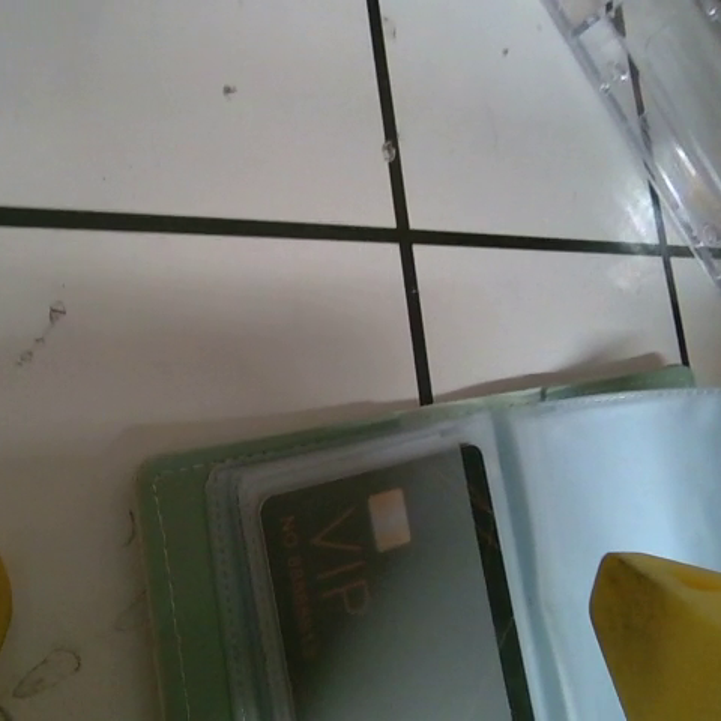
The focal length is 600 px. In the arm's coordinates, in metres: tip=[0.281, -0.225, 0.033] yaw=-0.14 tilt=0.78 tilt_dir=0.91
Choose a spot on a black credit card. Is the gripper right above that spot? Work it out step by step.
Black credit card: at (389, 634)
Going straight down, the gripper lands at: (264, 568)
Offset right in the image ≈ 0.026 m
Offset up in the image ≈ -0.013 m
Image right, in the arm's axes = (cos(yaw), sin(yaw)) = (cos(-0.14), sin(-0.14)) = (0.990, -0.140)
Image up, in the arm's axes = (-sin(yaw), cos(yaw)) = (0.140, 0.990)
Move = offset right × image right + offset up × image up = 0.026 × (0.990, -0.140) + (-0.013) × (0.140, 0.990) = (0.024, -0.017) m
Target = tip + move = (0.281, -0.225) + (0.024, -0.017) = (0.305, -0.242) m
Distance to move = √(0.024² + (-0.017)²) = 0.029 m
Lined up (within 0.02 m)? 0.029 ≥ 0.02, so no
